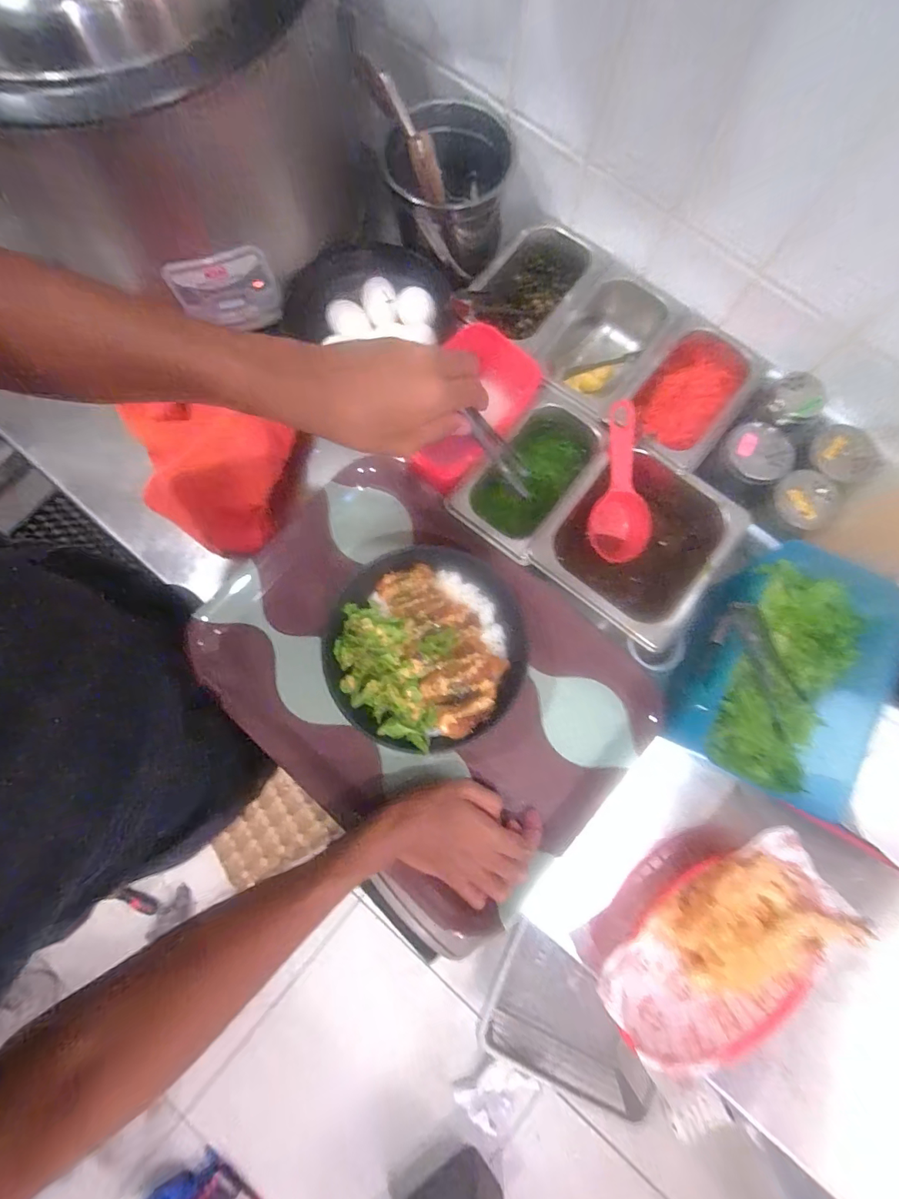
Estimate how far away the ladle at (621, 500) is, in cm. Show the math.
Opposite edges: (620, 401), (619, 564)
True size ≈ 16.9 cm
Size in the image = √((620 − 619)² + (564 − 401)²) = 163 px
Focal length ≈ 460 px
Distance = focal length × true size / size in the image = 460 × 16.9 / 163 = 47.7 cm
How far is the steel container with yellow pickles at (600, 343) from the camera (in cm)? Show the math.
Opposite edges: (652, 290), (569, 395)
True size ≈ 15.3 cm
Size in the image = √((652 − 569)² + (395 − 290)²) = 134 px
Distance = focal length × true size / size in the image = 460 × 15.3 / 134 = 52.5 cm
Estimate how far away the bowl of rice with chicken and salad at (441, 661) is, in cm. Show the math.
Opposite edges: (421, 545), (421, 753)
True size ≈ 20.4 cm
Size in the image = 753 − 545 = 208 px
Distance = focal length × true size / size in the image = 460 × 20.4 / 208 = 45.1 cm
